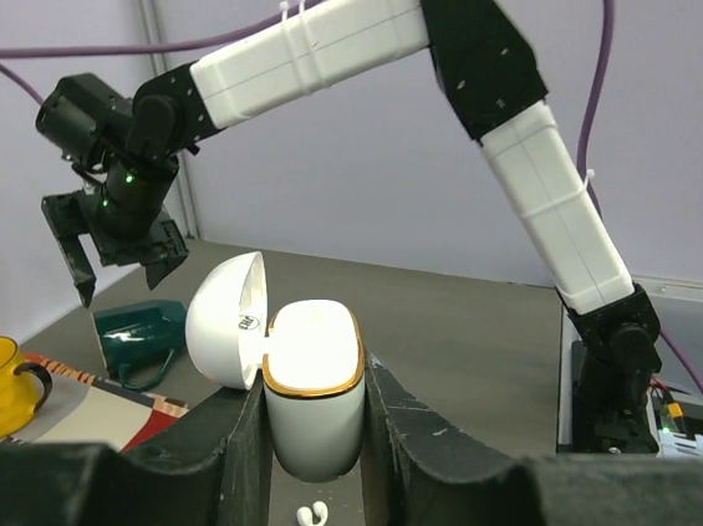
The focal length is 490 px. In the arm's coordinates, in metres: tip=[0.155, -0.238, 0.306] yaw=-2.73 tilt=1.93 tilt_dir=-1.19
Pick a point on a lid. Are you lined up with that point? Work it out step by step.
Lid: at (228, 310)
Where the gripper would land if lowered vertically: (316, 361)
Error right in the image ≈ -0.017 m
Error up in the image ≈ -0.021 m (measured parallel to the ground, though from here the point appears above the landing spot)
Image right, in the arm's axes = (cos(yaw), sin(yaw)) = (cos(-2.73), sin(-2.73)) = (-0.916, -0.400)
Image up, in the arm's axes = (-sin(yaw), cos(yaw)) = (0.400, -0.916)
Move = error right × image right + error up × image up = -0.017 × (-0.916, -0.400) + (-0.021) × (0.400, -0.916) = (0.007, 0.026) m
Goal = tip + move = (0.155, -0.238) + (0.007, 0.026) = (0.162, -0.212) m
Distance to move = √(0.007² + 0.026²) = 0.027 m
Lined up (within 0.02 m)? 0.027 ≥ 0.02, so no
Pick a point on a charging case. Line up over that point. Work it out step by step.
Charging case: at (311, 355)
Where the gripper would land if lowered vertically: (316, 361)
Error right in the image ≈ 0.002 m
Error up in the image ≈ -0.024 m
Image right, in the arm's axes = (cos(yaw), sin(yaw)) = (cos(-2.73), sin(-2.73)) = (-0.916, -0.400)
Image up, in the arm's axes = (-sin(yaw), cos(yaw)) = (0.400, -0.916)
Move = error right × image right + error up × image up = 0.002 × (-0.916, -0.400) + (-0.024) × (0.400, -0.916) = (-0.011, 0.021) m
Goal = tip + move = (0.155, -0.238) + (-0.011, 0.021) = (0.144, -0.217) m
Distance to move = √((-0.011)² + 0.021²) = 0.024 m
Already lined up (within 0.02 m)? 0.024 ≥ 0.02, so no
